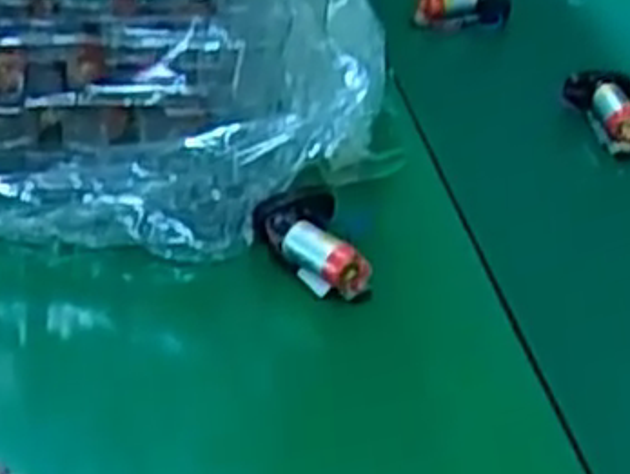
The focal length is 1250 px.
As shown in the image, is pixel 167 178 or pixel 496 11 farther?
pixel 496 11

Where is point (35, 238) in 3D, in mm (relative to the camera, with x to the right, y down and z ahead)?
(-104, 1, 464)

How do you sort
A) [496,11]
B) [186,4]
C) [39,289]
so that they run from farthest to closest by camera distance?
[496,11] > [39,289] > [186,4]

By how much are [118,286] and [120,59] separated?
87 mm

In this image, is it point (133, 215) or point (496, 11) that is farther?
point (496, 11)

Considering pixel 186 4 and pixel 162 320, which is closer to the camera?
pixel 186 4

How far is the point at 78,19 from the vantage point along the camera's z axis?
0.429 m

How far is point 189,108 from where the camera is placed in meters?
0.448

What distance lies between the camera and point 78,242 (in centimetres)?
46.4

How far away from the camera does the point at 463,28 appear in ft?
2.217

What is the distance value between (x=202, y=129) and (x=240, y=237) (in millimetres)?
55

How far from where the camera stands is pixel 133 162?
0.455 metres

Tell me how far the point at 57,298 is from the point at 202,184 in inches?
2.90

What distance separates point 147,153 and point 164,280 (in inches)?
1.97

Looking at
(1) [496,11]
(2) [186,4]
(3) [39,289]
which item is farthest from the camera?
(1) [496,11]

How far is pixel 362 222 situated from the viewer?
533 mm

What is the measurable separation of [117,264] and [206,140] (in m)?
0.060

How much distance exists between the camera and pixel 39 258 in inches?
18.34

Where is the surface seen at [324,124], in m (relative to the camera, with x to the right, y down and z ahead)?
(0.003, -0.041, 0.458)

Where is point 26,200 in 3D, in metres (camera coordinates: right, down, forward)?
(-0.107, -0.014, 0.462)

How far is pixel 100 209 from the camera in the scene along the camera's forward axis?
0.459 m

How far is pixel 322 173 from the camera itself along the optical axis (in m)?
0.502
